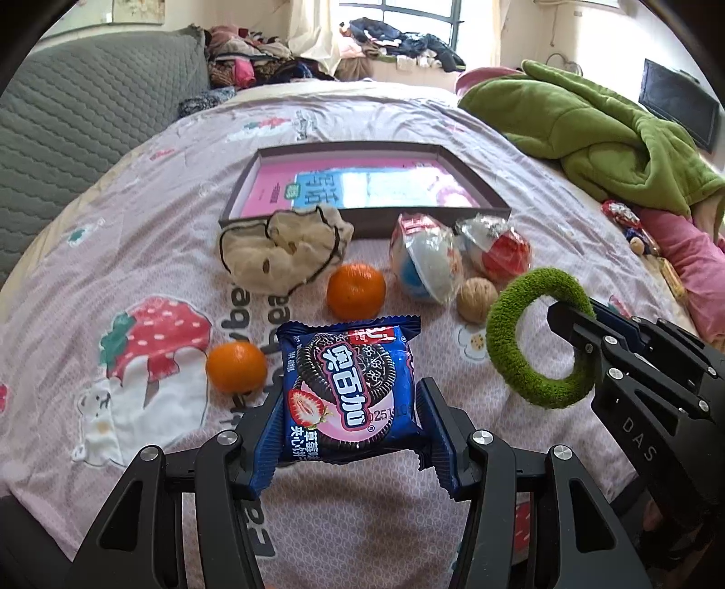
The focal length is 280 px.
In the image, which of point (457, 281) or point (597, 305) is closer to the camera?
point (597, 305)

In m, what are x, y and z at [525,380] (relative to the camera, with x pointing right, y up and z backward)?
(0.079, -0.033, -0.112)

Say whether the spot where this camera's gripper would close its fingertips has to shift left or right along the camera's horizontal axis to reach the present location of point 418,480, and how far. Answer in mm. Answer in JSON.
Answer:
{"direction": "right", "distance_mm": 33}

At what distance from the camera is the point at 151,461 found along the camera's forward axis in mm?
56

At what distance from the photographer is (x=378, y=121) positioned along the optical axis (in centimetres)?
55.0

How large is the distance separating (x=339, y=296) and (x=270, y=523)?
0.477ft

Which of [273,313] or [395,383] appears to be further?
[273,313]

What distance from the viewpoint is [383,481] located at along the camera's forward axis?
12.8cm

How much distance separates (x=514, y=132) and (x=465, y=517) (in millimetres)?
876

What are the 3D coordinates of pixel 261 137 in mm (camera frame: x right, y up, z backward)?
(-197, 353, -468)

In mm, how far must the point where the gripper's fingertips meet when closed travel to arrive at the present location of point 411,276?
82

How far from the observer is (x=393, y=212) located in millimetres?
245

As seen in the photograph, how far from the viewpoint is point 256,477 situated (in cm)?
6.4

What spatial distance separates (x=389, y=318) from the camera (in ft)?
0.407

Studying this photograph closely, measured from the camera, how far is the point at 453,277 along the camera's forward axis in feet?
0.584

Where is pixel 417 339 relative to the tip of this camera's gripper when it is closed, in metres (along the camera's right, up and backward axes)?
(0.040, 0.015, -0.057)

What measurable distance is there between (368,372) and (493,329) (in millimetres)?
67

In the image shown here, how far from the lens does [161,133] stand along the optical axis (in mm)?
588

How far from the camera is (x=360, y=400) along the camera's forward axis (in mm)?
99

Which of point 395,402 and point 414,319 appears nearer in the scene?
point 395,402

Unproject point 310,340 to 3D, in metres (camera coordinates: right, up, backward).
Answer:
(-0.020, -0.012, -0.116)

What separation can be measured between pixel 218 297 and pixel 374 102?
0.826m

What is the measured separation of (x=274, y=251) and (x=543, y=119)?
2.540 ft

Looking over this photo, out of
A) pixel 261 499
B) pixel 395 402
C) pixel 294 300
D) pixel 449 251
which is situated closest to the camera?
pixel 395 402

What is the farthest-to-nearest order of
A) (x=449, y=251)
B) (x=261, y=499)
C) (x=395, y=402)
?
(x=449, y=251)
(x=261, y=499)
(x=395, y=402)

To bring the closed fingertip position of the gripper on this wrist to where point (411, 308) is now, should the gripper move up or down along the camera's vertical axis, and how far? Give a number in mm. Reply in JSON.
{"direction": "up", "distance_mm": 36}

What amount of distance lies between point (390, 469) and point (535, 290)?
0.400ft
